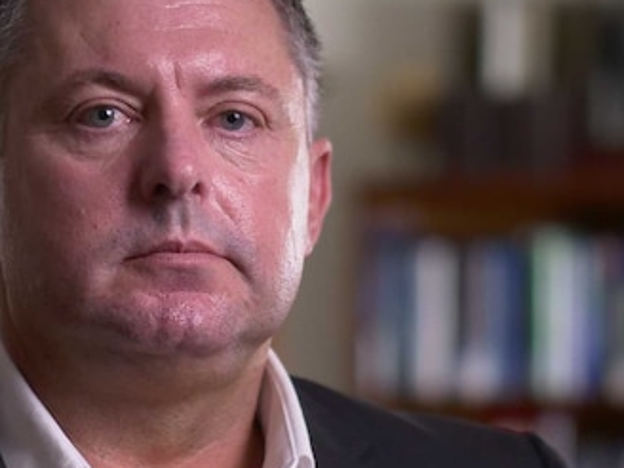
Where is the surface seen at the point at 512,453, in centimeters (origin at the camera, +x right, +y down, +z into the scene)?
(16, 17, 156)

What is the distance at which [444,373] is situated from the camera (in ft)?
15.1

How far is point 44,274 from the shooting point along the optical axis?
1352 mm

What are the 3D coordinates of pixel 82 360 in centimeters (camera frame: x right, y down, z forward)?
(-16, 9, 136)

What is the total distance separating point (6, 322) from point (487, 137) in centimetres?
338

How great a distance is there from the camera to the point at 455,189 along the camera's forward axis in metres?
4.67

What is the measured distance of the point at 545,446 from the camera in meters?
1.58

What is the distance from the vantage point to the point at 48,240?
135 centimetres

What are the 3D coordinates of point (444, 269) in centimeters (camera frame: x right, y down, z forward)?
(31, 8, 461)

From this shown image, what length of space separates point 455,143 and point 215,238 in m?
3.47

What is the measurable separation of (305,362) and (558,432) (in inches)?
30.1

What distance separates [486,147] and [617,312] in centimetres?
52

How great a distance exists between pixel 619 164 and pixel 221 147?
3.46 m

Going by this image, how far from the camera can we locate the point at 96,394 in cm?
139

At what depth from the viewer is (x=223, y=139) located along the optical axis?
4.54ft

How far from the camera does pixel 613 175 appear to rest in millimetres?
4601

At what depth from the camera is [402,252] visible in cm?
467

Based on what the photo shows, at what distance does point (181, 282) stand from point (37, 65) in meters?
0.19
